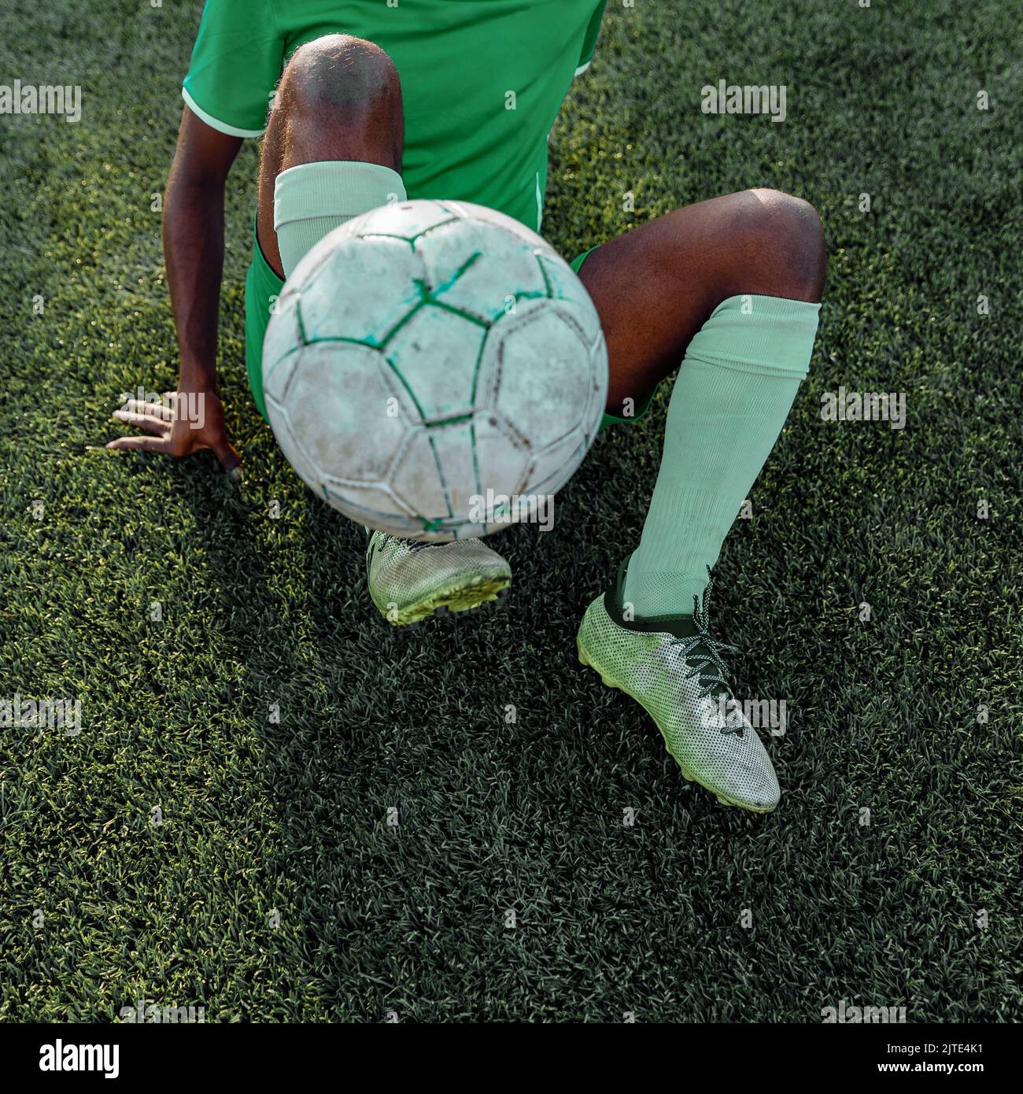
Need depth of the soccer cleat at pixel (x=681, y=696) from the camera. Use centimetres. ~117.1 cm
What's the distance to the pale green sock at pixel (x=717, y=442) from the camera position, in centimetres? ~111.7 cm
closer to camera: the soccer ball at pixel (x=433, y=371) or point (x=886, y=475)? The soccer ball at pixel (x=433, y=371)
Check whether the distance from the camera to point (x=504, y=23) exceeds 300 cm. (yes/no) No
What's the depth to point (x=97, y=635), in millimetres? ~1298 mm
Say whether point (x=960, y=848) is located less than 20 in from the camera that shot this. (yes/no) No
